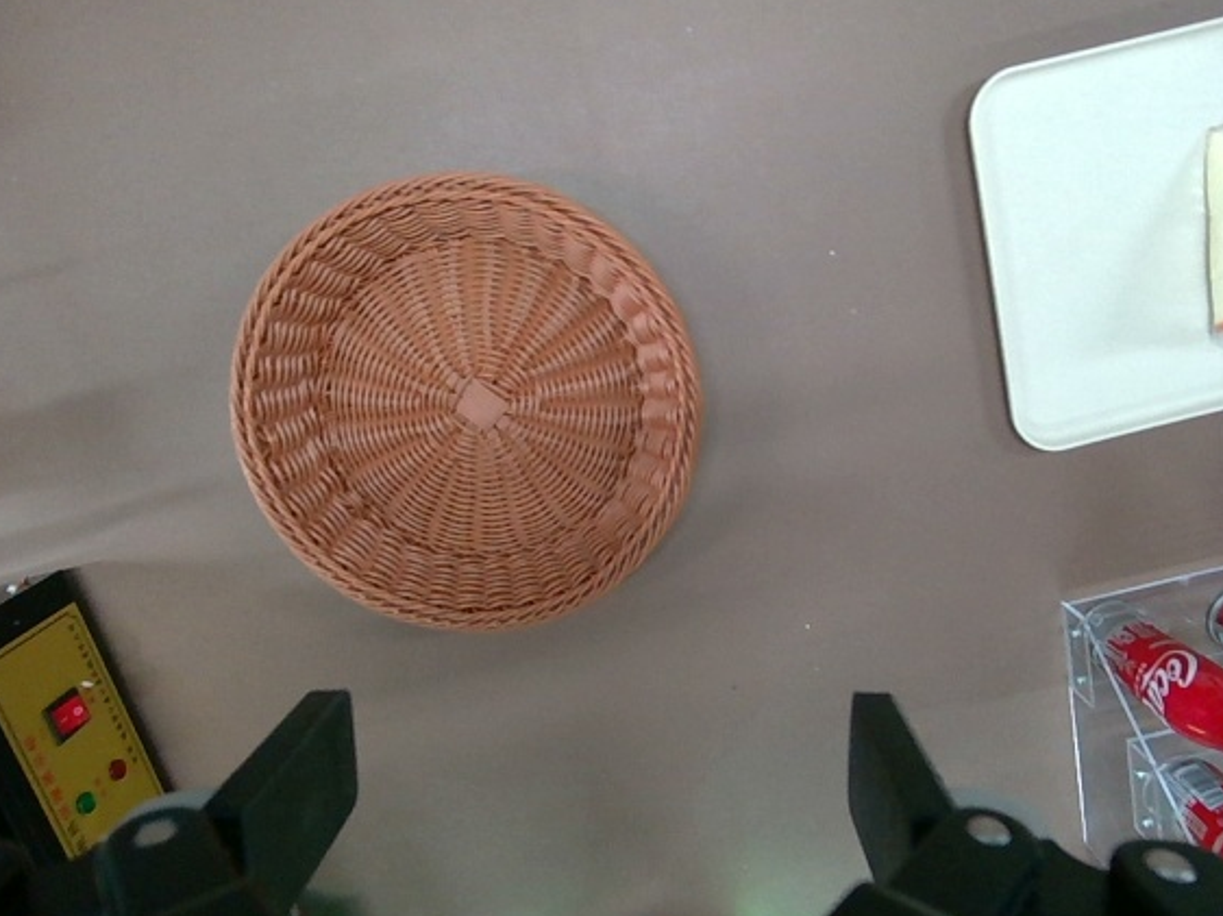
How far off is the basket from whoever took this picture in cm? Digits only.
56.7

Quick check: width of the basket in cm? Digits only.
28.8

